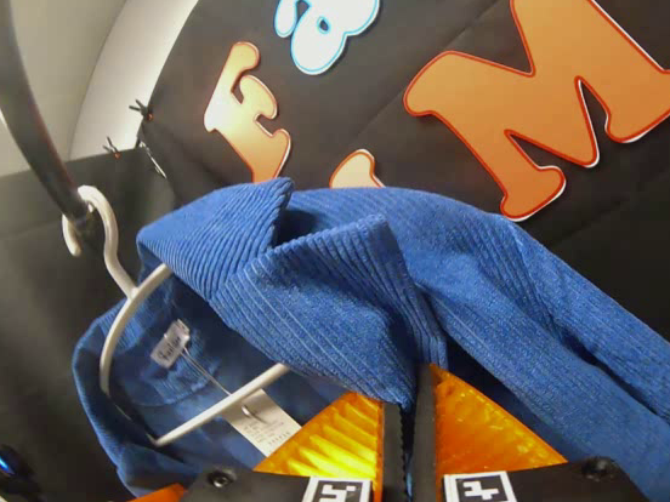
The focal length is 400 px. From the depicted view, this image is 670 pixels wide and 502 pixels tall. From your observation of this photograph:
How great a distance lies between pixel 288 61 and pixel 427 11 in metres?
0.324

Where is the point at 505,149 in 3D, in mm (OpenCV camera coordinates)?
(274, -183, 564)

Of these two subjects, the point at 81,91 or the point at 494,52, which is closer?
the point at 494,52

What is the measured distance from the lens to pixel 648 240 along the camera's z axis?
48.8 centimetres

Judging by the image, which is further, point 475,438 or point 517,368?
point 517,368

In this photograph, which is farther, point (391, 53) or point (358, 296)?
point (391, 53)

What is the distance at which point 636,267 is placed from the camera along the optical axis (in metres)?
0.517

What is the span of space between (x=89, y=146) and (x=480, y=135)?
1.228 metres

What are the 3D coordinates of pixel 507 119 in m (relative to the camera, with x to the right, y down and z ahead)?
(0.272, -0.235, 0.540)

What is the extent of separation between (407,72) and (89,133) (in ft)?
3.610

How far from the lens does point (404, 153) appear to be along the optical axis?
670 millimetres

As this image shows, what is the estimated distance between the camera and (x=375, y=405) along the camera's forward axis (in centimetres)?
12.4

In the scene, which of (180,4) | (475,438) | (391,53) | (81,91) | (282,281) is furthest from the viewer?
(81,91)

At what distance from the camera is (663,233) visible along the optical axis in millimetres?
468

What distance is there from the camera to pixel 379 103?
0.662 metres

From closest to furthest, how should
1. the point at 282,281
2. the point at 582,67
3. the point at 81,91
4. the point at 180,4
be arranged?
the point at 282,281 < the point at 582,67 < the point at 180,4 < the point at 81,91

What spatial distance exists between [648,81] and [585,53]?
0.112m

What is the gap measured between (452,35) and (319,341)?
24.50 inches

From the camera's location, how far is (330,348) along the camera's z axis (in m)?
0.137

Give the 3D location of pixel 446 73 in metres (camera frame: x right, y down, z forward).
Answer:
(0.179, -0.335, 0.565)

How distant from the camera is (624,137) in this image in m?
0.444

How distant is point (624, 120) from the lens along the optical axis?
1.420 ft

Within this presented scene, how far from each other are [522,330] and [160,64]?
1.125 m
